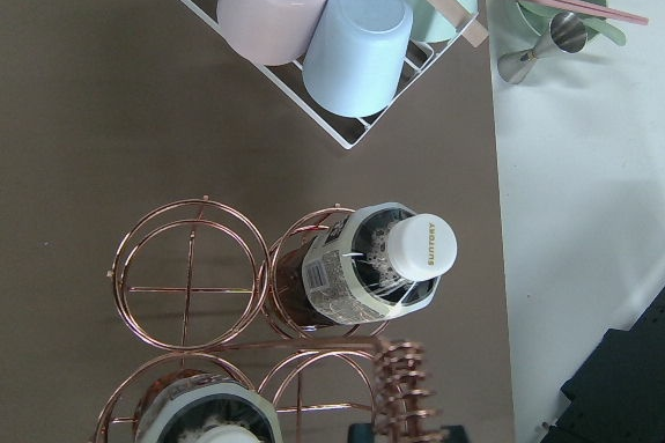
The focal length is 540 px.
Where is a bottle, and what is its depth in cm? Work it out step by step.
Position in the image: (374, 268)
Endpoints: (354, 213), (378, 320)
Apparent span = √((378 − 354)² + (320 − 213)²) = 110 px
Actual span ≈ 6.2 cm
Distance = focal length × actual span / apparent span = 540 × 6.2 / 110 = 30.4 cm
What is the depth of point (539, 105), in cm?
68.2
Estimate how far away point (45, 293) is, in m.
0.41
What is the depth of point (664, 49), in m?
0.76
